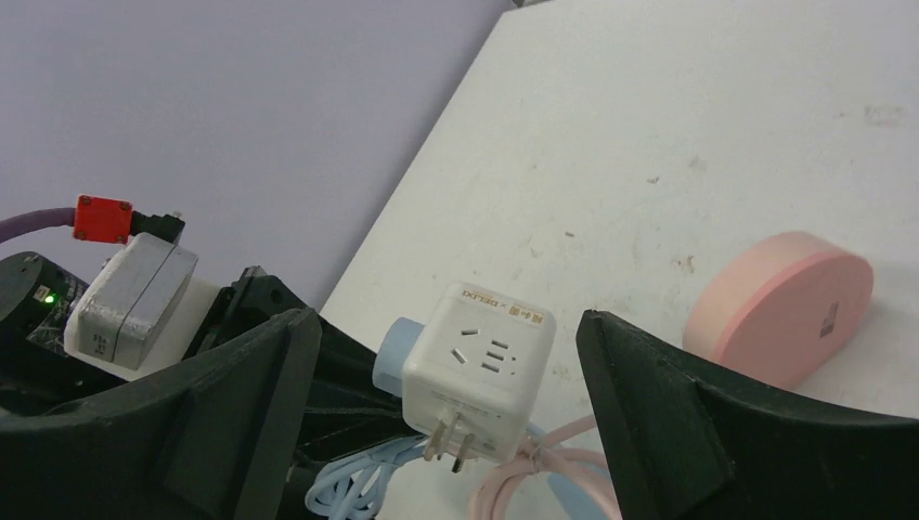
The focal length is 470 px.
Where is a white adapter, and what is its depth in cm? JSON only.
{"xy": [474, 367], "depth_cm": 19.0}
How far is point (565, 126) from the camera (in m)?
0.556
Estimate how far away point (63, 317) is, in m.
0.217
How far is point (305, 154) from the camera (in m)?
0.720
